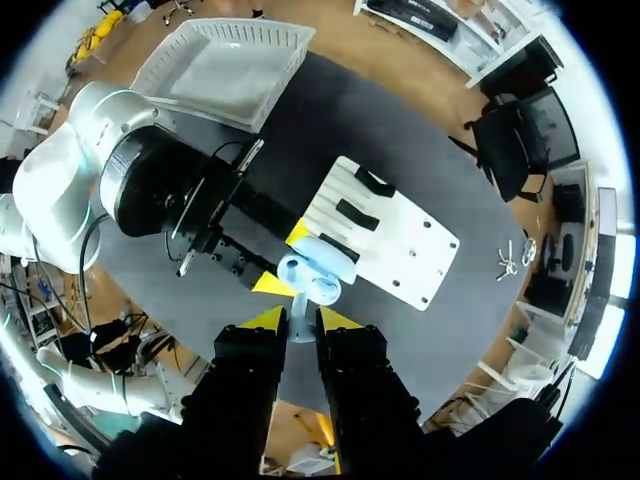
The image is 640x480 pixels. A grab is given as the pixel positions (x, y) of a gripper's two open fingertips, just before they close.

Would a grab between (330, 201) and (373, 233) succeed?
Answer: Yes

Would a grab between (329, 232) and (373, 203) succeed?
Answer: No

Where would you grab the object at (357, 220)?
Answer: [[347, 227], [360, 204]]

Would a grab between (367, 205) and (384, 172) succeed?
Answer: Yes

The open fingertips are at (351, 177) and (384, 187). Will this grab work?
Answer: No

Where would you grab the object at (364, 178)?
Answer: [[365, 196], [377, 174]]

